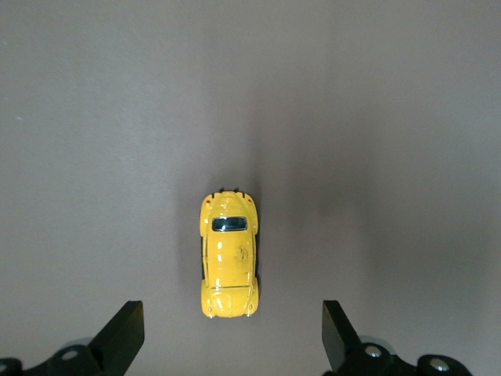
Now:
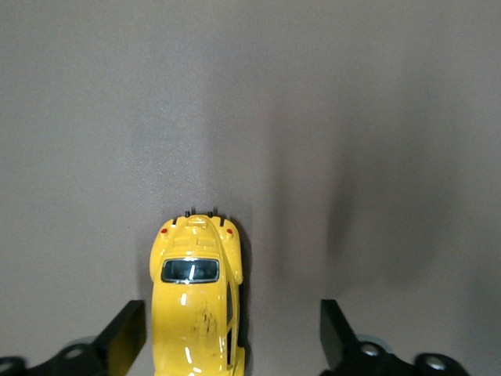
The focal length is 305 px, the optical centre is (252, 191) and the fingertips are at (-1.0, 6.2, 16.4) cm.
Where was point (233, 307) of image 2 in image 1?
[254, 247]
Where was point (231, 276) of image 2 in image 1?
[252, 228]
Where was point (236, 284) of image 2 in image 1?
[254, 234]
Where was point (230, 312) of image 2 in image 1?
[253, 248]
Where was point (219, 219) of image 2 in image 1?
[241, 194]
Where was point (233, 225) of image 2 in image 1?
[251, 197]
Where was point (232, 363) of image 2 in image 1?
[253, 282]
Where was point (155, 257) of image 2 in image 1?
[205, 215]
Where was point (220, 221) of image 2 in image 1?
[242, 194]
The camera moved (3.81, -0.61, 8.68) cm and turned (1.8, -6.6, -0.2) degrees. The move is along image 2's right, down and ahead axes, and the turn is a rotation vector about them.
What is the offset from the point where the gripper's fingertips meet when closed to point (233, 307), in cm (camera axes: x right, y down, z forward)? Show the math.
In image 1: (254, 247)
Lens distortion: small
Without the rotation = (254, 247) rotated by (-1.8, 6.6, 0.2) degrees = (289, 257)
Shift in x = 289 − 233 = 56 px
Pixels from centre = 289 − 252 = 37 px
Depth = (focal length × move right − pixels from centre × move ahead) / shift = (305 × 3.81 − 37 × 8.68) / 56 = (1162.05 − 321.16) / 56 = 840.89 / 56 = 15.0 cm
Right of the camera = (x − centre x) × depth / focal length = (233 − 252) × 15.0 / 305 = -0.9 cm
Down from the camera = (y − centre y) × depth / focal length = (307 − 191) × 15.0 / 305 = 5.7 cm
From the fingertips = (right, down, depth) − fingertips = (-0.9, 5.7, 15.0) − (-1.0, 6.2, 16.4) = (0.1, -0.5, -1.4) cm
Between the fingers? yes
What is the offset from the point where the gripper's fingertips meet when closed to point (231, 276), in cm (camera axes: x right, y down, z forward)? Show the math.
In image 1: (252, 228)
Lens distortion: small
Without the rotation = (252, 228) rotated by (-1.8, 6.6, 0.2) degrees = (287, 238)
Shift in x = 287 − 231 = 56 px
Pixels from centre = 287 − 252 = 35 px
Depth = (focal length × move right − pixels from centre × move ahead) / shift = (305 × 3.81 − 35 × 8.68) / 56 = (1162.05 − 303.8) / 56 = 858.25 / 56 = 15.3 cm
Right of the camera = (x − centre x) × depth / focal length = (231 − 252) × 15.3 / 305 = -1.1 cm
Down from the camera = (y − centre y) × depth / focal length = (276 − 191) × 15.3 / 305 = 4.3 cm
From the fingertips = (right, down, depth) − fingertips = (-1.1, 4.3, 15.3) − (-1.0, 6.2, 16.4) = (-0.1, -1.9, -1.1) cm
Between the fingers? no
